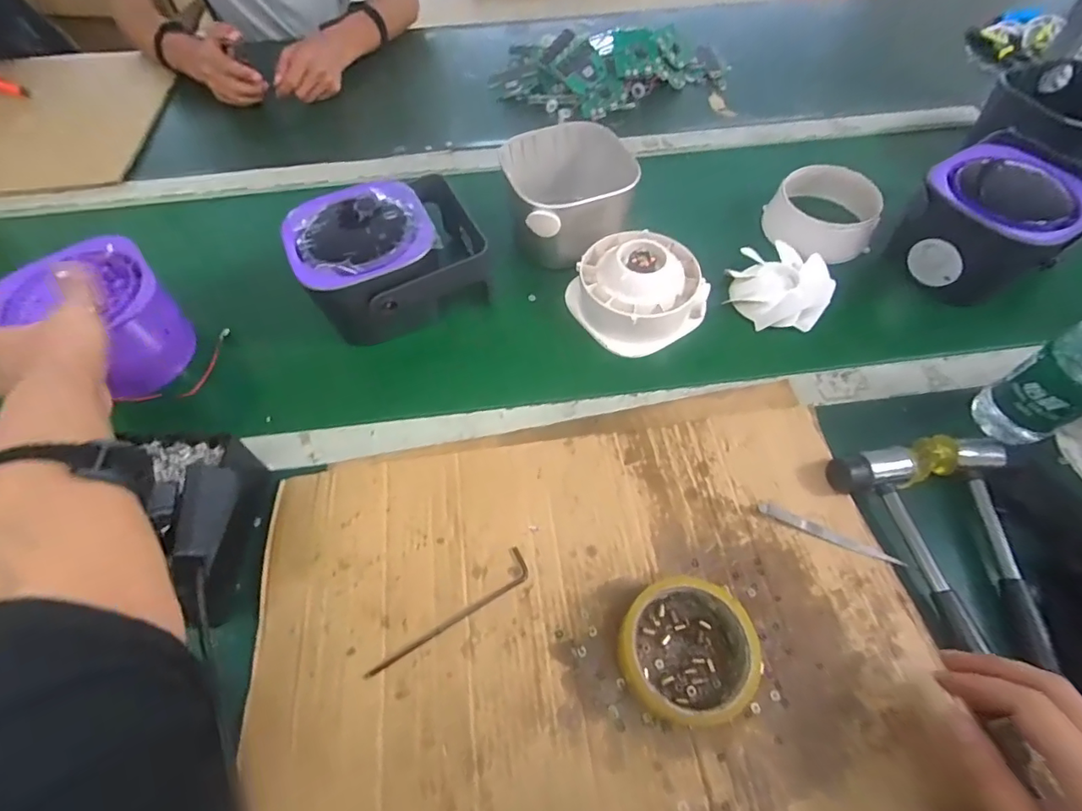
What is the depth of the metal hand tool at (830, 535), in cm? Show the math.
Edge pixels: (758, 505), (902, 566)
Physical size parallel to the image plane ≈ 13.1 cm
Size in the image = √((902 − 758)² + (566 − 505)²) = 156 px
Focal length ≈ 500 px
Depth = focal length × physical size / size in the image = 500 × 13.1 / 156 = 42.0 cm
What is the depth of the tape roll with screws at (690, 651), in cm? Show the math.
Edge pixels: (688, 575), (688, 727)
Physical size parallel to the image plane ≈ 10.9 cm
Size in the image = 727 − 575 = 152 px
Depth = focal length × physical size / size in the image = 500 × 10.9 / 152 = 35.9 cm
